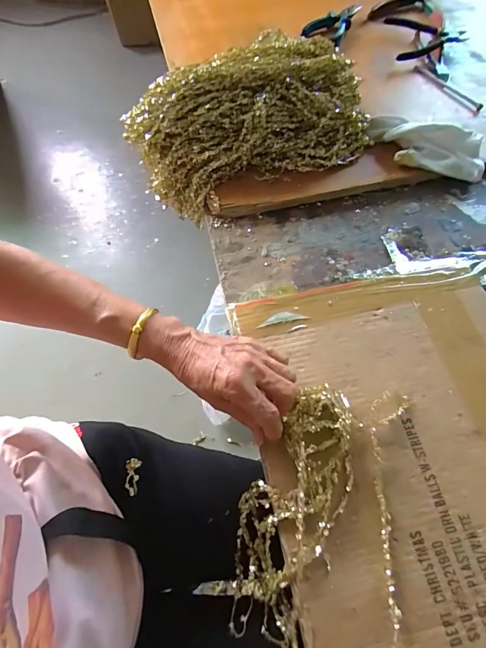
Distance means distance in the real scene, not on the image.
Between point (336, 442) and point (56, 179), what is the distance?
55.74 inches

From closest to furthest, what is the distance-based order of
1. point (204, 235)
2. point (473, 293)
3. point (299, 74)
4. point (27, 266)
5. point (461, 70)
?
1. point (27, 266)
2. point (473, 293)
3. point (299, 74)
4. point (461, 70)
5. point (204, 235)

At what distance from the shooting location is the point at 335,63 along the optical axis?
1.595ft

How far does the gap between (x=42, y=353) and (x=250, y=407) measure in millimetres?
867

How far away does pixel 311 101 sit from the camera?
0.482 meters

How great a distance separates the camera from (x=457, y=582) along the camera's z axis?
0.299 meters

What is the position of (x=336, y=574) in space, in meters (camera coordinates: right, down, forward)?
(0.078, 0.209, 0.304)

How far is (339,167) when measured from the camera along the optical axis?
1.645ft

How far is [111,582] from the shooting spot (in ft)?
0.962

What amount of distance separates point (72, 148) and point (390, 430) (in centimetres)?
155.1

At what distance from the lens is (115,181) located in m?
1.346

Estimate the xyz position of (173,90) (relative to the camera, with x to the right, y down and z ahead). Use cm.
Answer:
(-8.8, -29.4, 45.7)

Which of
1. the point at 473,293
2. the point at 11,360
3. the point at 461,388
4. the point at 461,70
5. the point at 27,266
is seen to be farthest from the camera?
the point at 11,360

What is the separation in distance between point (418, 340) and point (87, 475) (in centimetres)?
37.0

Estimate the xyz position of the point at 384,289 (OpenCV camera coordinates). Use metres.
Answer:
(0.166, -0.041, 0.426)

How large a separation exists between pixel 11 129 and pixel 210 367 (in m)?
1.630

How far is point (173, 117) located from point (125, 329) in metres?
0.301

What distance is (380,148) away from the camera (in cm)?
51.4

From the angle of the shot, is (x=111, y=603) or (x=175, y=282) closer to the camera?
(x=111, y=603)

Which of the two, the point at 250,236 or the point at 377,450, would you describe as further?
the point at 250,236

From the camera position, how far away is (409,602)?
0.966 ft

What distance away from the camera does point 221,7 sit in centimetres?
73.7

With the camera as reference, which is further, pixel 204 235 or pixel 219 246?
pixel 204 235
